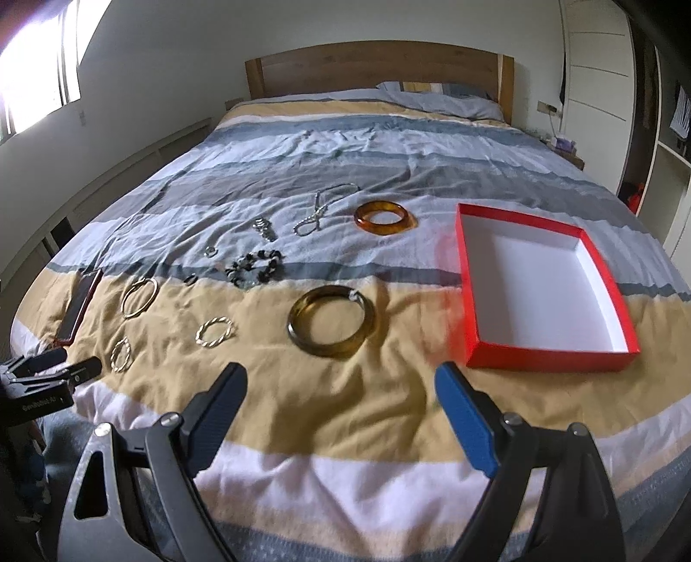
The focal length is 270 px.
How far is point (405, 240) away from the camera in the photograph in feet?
1.040

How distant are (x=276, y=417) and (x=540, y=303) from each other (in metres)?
0.278

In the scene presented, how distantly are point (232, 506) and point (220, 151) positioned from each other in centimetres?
102.7

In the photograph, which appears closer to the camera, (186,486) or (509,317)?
(186,486)

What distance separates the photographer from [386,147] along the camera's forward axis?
620mm

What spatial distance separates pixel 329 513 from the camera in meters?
0.123

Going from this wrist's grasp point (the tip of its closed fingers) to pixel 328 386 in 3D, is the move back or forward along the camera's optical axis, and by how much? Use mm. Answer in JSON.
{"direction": "forward", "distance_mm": 53}

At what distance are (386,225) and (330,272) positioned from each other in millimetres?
111

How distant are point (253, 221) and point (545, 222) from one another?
422mm

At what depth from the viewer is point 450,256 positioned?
28.8 centimetres

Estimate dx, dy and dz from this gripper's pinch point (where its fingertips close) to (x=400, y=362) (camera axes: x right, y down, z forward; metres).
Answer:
(0.044, 0.018, 0.065)

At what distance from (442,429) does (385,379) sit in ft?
0.188

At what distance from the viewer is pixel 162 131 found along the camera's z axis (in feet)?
4.076

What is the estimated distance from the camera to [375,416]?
0.170m

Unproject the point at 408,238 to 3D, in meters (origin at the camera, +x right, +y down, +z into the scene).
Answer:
(0.083, -0.066, 0.320)

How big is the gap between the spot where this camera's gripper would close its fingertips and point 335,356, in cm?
7.6

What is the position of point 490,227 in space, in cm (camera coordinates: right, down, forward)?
(19.5, -8.3, 30.1)

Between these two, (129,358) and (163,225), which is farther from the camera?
(163,225)

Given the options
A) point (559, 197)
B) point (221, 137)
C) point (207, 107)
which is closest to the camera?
point (559, 197)

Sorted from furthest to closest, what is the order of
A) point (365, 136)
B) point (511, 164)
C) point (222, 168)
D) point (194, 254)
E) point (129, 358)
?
point (365, 136) > point (222, 168) > point (511, 164) > point (194, 254) > point (129, 358)

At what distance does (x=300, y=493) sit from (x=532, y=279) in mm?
313

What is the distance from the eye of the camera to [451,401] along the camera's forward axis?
94mm

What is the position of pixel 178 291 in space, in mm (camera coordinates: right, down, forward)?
(-203, 0, 285)

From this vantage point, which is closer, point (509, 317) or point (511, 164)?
point (509, 317)

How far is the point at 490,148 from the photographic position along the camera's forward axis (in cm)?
63.6

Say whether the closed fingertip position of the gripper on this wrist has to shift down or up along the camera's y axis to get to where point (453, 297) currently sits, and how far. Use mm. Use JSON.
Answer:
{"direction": "up", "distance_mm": 30}

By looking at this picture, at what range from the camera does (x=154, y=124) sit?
3.780 ft
